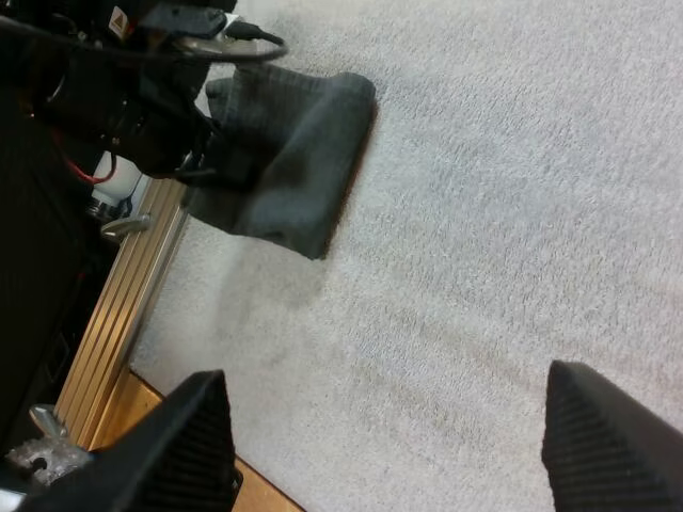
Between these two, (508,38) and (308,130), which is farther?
(308,130)

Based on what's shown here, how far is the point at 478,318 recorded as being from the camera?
16.43 inches

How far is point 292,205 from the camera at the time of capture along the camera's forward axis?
53.4cm

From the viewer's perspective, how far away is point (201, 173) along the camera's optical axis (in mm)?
502

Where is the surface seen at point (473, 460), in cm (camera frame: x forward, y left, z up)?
(39.3, -7.4, -11.7)

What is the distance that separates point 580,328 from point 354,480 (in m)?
0.182

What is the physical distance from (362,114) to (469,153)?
105 mm

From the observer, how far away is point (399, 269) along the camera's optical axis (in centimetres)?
47.0

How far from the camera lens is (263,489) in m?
0.492

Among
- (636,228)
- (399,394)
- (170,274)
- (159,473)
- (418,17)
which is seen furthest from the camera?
(170,274)

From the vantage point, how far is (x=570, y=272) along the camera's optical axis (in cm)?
38.8

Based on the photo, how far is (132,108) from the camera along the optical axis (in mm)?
432

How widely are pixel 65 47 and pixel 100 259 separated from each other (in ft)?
1.353

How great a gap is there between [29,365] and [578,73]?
2.230ft

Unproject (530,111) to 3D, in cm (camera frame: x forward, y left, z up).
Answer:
(44.0, -12.2, 10.4)

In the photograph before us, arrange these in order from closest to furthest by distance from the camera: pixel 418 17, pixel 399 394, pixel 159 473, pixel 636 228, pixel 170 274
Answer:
pixel 159 473 → pixel 636 228 → pixel 399 394 → pixel 418 17 → pixel 170 274

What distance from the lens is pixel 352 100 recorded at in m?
0.524

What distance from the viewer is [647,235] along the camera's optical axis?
0.367m

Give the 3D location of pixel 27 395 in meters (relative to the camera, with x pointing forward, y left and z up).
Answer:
(0.777, 0.382, -0.153)

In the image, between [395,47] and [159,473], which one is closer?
[159,473]

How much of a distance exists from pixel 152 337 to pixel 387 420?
0.990ft

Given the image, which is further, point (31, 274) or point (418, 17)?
point (31, 274)
